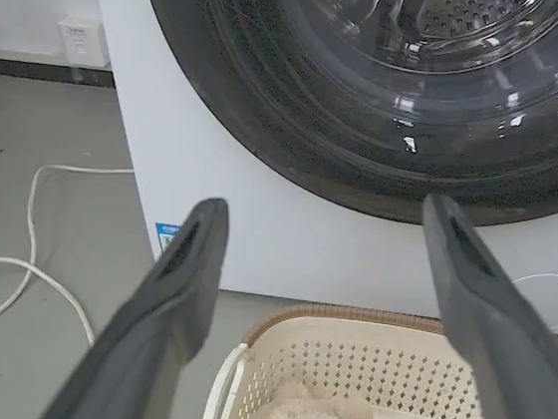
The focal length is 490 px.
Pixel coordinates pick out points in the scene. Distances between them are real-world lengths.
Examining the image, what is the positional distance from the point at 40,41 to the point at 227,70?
2.989 ft

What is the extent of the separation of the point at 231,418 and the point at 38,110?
89.7 centimetres

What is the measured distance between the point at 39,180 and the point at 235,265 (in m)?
0.479

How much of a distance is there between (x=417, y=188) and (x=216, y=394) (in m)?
0.249

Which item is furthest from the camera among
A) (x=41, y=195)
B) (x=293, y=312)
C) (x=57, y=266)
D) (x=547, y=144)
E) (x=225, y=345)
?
(x=41, y=195)

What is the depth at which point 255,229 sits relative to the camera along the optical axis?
1.912 feet

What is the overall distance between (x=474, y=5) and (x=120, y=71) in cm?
33.4

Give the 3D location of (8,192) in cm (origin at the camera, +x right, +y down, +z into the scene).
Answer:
(-46.2, -3.1, 88.8)

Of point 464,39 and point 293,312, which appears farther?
point 293,312

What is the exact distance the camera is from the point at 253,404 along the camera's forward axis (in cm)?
50.3

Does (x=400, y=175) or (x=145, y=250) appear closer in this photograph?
(x=400, y=175)

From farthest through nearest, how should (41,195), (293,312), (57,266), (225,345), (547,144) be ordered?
(41,195) > (57,266) > (225,345) > (293,312) > (547,144)

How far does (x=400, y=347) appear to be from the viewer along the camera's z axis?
50.5 cm

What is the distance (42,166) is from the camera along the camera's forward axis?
3.099ft

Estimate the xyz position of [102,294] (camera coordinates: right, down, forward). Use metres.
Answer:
(-0.241, 0.117, 0.709)

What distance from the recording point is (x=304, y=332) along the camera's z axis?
513 millimetres

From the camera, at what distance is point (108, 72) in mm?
1142

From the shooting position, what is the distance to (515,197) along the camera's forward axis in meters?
0.426

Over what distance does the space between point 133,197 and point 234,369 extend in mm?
498

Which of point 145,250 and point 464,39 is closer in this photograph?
point 464,39

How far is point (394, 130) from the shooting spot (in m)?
0.442

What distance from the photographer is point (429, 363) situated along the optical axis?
0.505m

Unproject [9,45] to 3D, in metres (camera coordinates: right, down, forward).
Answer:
(-0.618, -0.378, 1.168)
